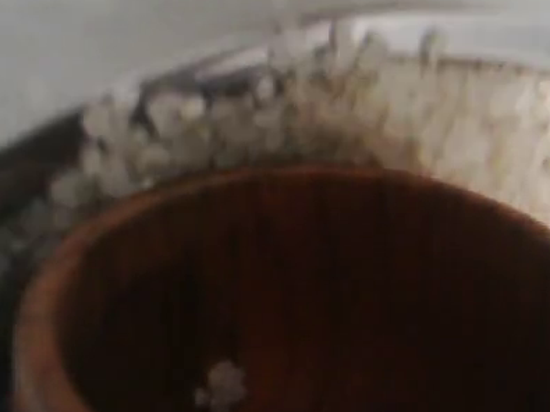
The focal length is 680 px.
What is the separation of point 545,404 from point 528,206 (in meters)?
0.05

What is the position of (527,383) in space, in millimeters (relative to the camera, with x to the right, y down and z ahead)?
(38, 27, 103)

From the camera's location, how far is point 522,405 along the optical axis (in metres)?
0.10

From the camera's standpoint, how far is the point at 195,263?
106 mm

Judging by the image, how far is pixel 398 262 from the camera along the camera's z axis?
113 mm

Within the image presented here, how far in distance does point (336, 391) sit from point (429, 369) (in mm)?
17

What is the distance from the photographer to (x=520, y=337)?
0.341 feet

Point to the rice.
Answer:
[529, 167]

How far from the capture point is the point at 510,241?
4.07 inches

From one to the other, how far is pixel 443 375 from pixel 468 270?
1.9 centimetres

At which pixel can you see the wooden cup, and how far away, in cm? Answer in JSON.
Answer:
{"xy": [334, 376], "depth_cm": 12.1}

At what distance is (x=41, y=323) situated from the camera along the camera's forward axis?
7.9cm

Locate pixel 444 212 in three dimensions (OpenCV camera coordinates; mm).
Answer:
(27, 1, 108)

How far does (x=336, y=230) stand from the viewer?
11.2 cm

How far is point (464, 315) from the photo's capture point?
111 millimetres
